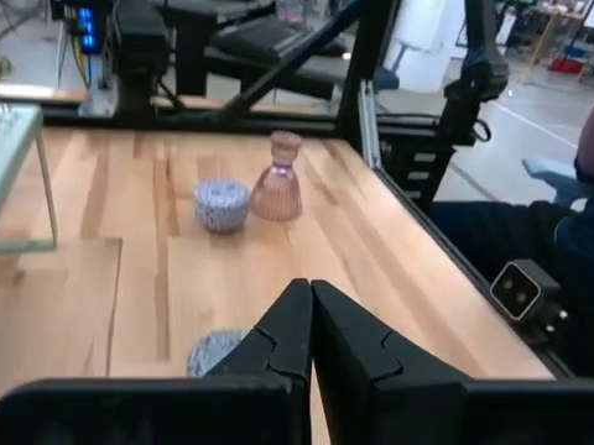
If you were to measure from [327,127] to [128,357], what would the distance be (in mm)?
545

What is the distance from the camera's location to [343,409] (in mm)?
74

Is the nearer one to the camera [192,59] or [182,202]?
[182,202]

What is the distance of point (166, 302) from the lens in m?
0.347

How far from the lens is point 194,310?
1.132 ft

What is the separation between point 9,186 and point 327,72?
75.2 centimetres

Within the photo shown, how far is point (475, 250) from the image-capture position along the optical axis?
85.9cm

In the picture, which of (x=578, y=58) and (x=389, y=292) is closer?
(x=389, y=292)

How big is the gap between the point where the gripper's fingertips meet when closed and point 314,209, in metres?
0.416

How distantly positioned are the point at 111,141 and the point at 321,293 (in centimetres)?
57.9

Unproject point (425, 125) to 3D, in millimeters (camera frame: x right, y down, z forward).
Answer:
(257, -196, 824)

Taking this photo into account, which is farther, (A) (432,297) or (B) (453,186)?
(B) (453,186)

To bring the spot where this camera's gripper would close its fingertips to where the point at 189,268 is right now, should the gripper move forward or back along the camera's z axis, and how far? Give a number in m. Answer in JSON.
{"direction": "forward", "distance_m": 0.279}

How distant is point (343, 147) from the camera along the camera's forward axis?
713 millimetres

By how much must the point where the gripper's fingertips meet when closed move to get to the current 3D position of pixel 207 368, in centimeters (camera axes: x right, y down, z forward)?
(-6.2, 7.5, 14.5)

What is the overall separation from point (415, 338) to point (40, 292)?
33.2cm

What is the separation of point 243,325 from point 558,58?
18.315 feet

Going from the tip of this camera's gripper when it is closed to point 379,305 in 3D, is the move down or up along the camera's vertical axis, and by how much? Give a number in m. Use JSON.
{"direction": "down", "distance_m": 0.062}

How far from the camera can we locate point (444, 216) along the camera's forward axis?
0.906 meters

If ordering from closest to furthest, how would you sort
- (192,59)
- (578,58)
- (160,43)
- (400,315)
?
(400,315), (160,43), (192,59), (578,58)

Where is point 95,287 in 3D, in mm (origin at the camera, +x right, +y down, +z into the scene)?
(-179, 58, 346)

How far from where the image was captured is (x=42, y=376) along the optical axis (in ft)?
0.882

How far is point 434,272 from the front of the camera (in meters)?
0.457

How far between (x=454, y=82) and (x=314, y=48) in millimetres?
310

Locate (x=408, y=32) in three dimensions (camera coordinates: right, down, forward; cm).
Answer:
(94.2, -160.7, 344.3)

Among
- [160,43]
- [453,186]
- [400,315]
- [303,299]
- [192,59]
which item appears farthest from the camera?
[453,186]

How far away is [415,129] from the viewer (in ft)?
2.606
